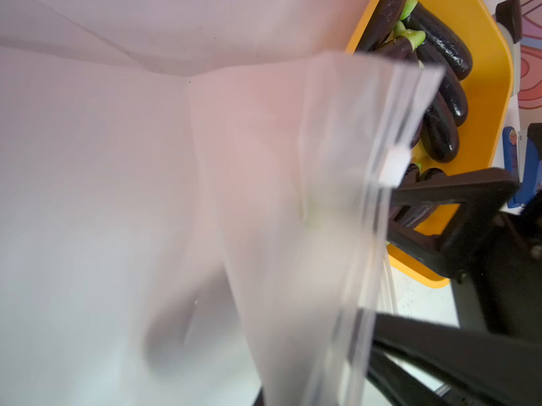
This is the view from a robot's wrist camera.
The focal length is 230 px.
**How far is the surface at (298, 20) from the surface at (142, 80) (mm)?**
180 millimetres

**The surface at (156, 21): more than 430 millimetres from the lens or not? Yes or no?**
No

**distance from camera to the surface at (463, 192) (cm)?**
10.7 centimetres

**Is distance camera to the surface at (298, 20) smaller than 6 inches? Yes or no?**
No

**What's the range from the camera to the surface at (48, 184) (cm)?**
18.6 centimetres

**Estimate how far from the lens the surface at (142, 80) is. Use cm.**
20.6 centimetres

